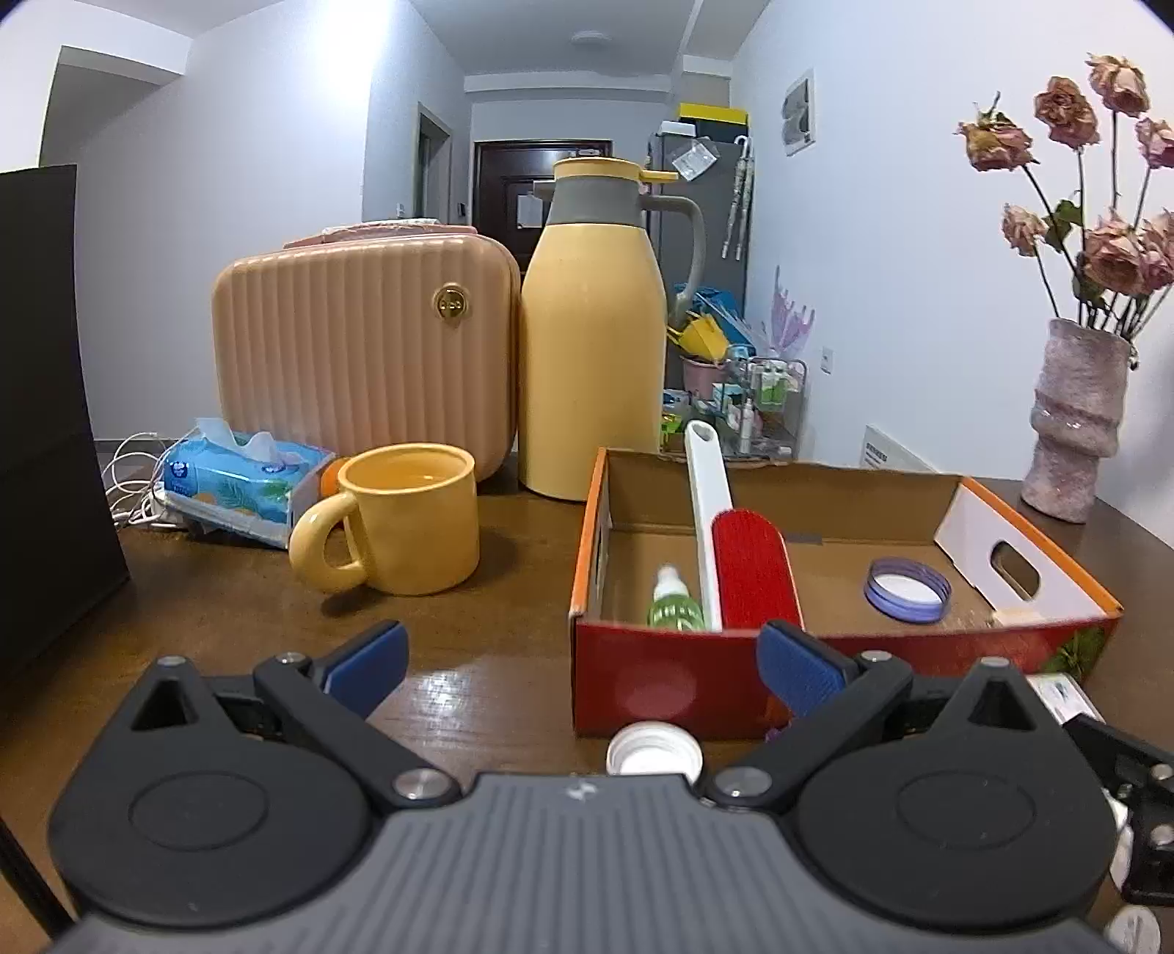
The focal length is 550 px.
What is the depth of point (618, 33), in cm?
278.8
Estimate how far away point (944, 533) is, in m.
0.416
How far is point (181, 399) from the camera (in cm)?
262.4
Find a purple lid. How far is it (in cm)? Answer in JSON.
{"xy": [908, 589], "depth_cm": 35.3}
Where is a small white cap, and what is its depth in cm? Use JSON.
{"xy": [654, 750], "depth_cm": 22.1}
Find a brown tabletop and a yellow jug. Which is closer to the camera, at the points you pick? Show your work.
Brown tabletop: at (243, 609), depth ≈ 31.7 cm
Yellow jug: at (591, 352), depth ≈ 46.1 cm
Comparison: 31.7 < 46.1
Answer: brown tabletop
